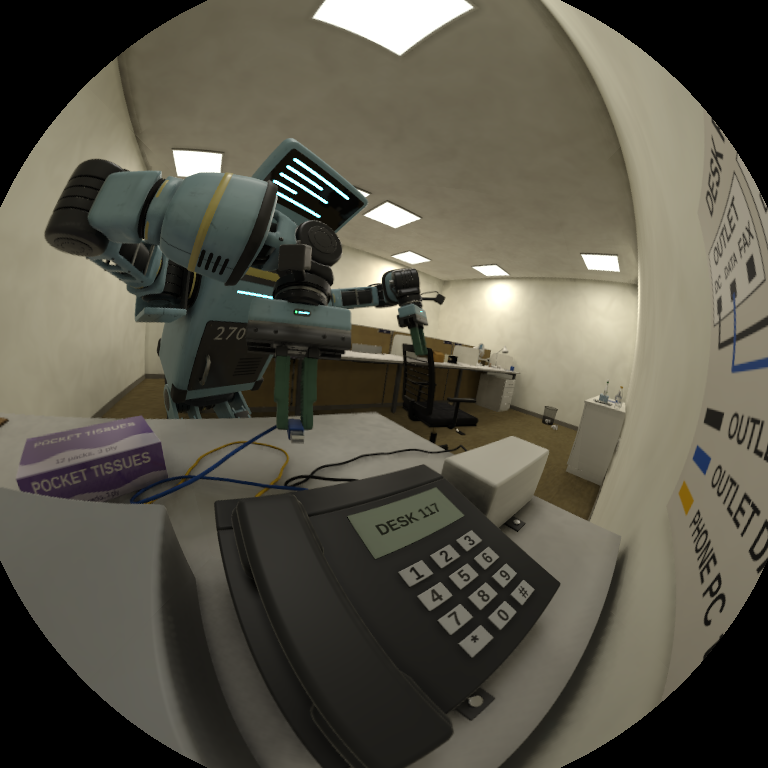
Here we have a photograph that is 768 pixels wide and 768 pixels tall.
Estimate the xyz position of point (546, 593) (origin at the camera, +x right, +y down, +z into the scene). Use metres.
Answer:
(0.112, 0.145, 0.107)

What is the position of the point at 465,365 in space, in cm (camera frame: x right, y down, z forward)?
(119.1, -27.0, 358.7)

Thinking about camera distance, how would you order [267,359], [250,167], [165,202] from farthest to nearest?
[250,167], [267,359], [165,202]

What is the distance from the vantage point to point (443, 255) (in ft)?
13.98

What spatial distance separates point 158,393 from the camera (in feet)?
7.89

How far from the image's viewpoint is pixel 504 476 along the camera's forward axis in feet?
0.74

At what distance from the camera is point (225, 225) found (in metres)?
0.17

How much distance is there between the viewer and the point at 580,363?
3495 millimetres

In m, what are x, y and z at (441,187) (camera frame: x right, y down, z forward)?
(0.610, -2.086, 2.095)

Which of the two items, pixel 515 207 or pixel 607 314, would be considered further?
pixel 607 314

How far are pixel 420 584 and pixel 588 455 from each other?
263.3 centimetres

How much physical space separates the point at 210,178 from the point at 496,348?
544.4 centimetres

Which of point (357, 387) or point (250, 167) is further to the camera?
point (357, 387)

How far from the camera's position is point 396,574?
0.12m

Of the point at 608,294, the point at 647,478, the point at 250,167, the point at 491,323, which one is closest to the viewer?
the point at 647,478

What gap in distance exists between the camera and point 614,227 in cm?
158.3

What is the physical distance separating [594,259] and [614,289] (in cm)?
98.6

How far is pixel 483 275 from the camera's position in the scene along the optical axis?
4.93 m

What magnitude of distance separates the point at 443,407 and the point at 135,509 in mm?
2043

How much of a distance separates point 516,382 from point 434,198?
144.66 inches

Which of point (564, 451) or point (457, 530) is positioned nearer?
point (457, 530)

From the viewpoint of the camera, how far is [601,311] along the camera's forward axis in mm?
3100

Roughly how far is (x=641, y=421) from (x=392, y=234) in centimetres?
410.7
